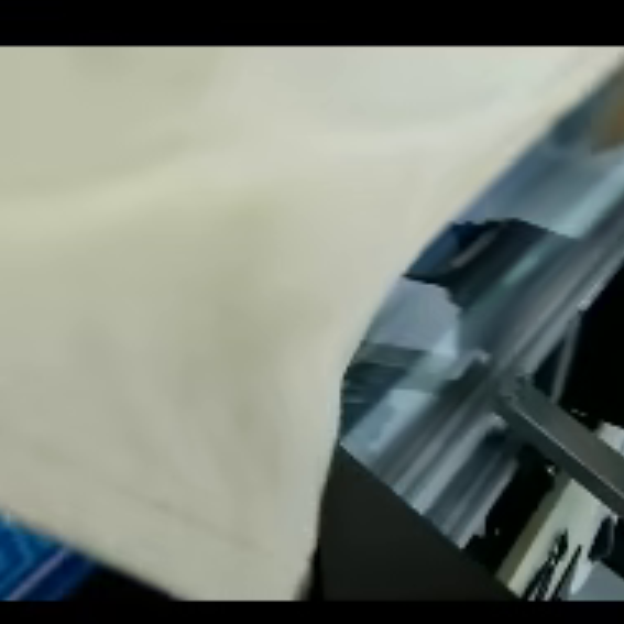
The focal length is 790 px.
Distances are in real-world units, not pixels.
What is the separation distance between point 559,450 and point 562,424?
2.6cm

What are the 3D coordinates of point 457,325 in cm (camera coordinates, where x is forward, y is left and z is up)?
(45.2, -8.2, -0.8)

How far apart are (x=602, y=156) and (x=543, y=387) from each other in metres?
0.18

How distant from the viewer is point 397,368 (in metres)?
0.41

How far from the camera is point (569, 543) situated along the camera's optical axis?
2.642 feet

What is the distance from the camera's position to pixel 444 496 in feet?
1.88

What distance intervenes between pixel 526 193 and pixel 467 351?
100mm

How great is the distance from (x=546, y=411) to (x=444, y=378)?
95 mm

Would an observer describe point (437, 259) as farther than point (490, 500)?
No

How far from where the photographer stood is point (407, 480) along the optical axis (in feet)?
1.58

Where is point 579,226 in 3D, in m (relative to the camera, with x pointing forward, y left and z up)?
(0.567, -0.190, 0.061)

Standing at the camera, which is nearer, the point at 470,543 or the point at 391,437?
the point at 391,437

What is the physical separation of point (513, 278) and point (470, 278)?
2.20 inches

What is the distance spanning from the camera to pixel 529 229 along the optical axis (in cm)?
49.4

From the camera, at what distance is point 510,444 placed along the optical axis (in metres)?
0.65

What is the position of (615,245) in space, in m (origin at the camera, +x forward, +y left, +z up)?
(0.655, -0.249, 0.054)

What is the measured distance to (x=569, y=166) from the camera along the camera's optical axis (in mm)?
508

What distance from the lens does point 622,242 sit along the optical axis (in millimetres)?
661

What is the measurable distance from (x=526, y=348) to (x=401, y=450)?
0.488 feet

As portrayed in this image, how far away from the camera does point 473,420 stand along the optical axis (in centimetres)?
52.2
